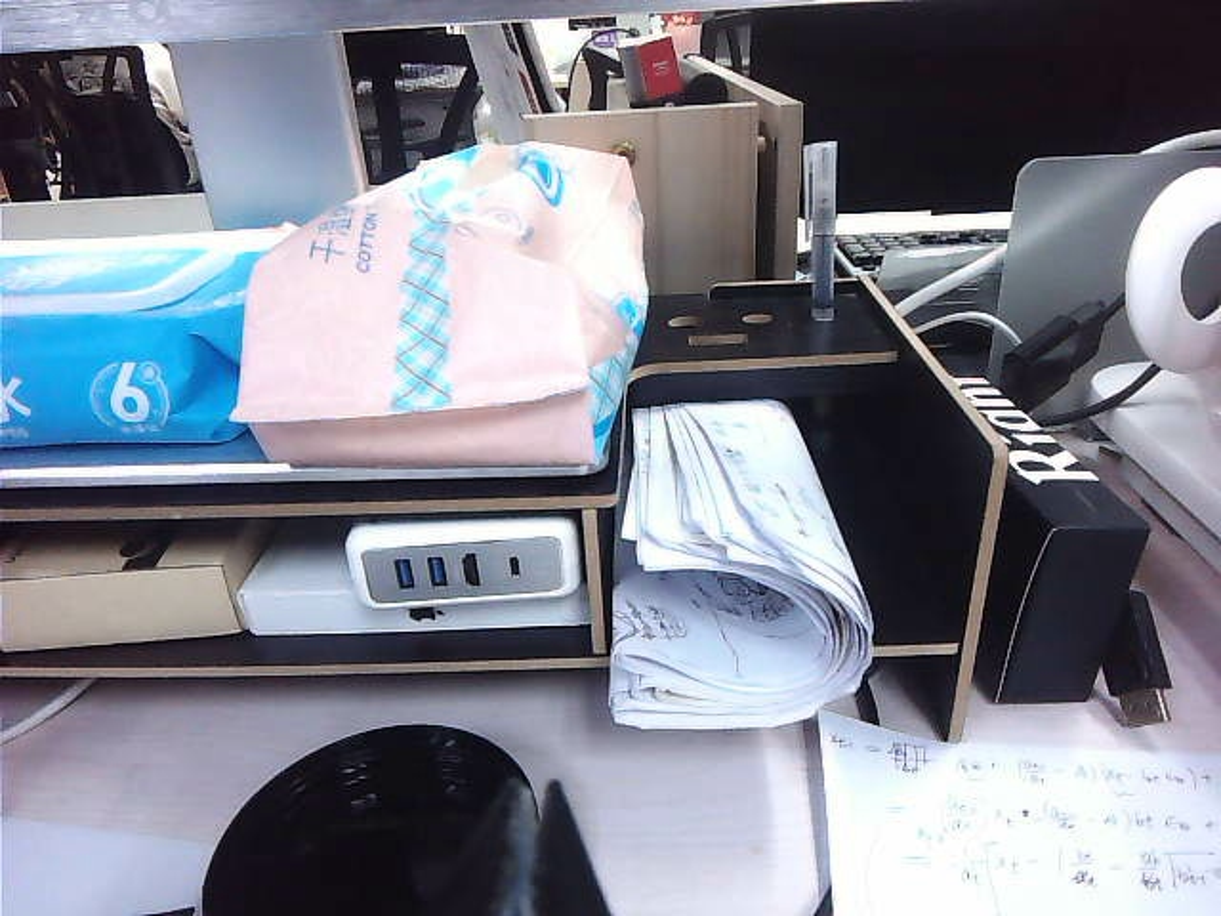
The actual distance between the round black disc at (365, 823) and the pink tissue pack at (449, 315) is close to 17.7 cm.
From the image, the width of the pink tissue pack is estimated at 13.9 cm.
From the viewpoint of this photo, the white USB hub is 29.8 cm away.
